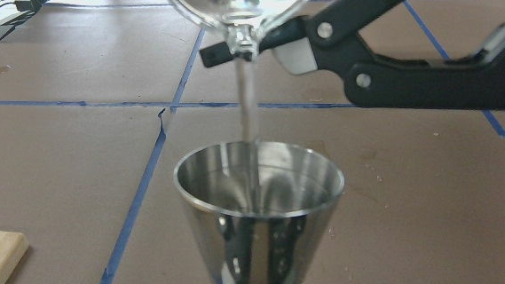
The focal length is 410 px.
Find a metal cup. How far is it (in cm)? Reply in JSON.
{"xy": [257, 249], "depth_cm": 15.8}
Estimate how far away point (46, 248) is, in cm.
38.2
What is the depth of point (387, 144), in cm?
47.3
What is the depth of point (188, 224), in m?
0.395
